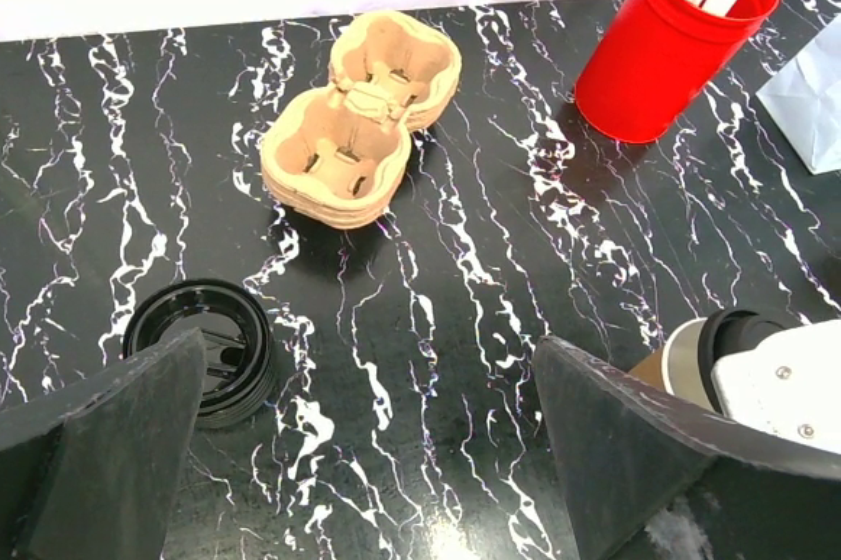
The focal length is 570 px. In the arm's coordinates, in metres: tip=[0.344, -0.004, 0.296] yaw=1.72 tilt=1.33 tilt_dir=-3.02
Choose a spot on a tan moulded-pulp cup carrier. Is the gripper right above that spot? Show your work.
Tan moulded-pulp cup carrier: at (337, 146)
Where the gripper would land: (332, 480)
Offset right in the picture ≈ -0.008 m
Offset up in the picture ≈ 0.268 m
Picture right, in the arm's axes = (cos(yaw), sin(yaw)) = (cos(1.72), sin(1.72)) = (-0.149, 0.989)
Picture up, in the arm's axes = (-sin(yaw), cos(yaw)) = (-0.989, -0.149)
Move = offset right · picture right + offset up · picture up = -0.008 · (-0.149, 0.989) + 0.268 · (-0.989, -0.149) = (-0.264, -0.048) m
New position = tip + move = (0.344, -0.004) + (-0.264, -0.048) = (0.080, -0.052) m
Distance to move = √((-0.264)² + (-0.048)²) = 0.268 m
Lined up (within 0.02 m)? 0.268 ≥ 0.02, so no
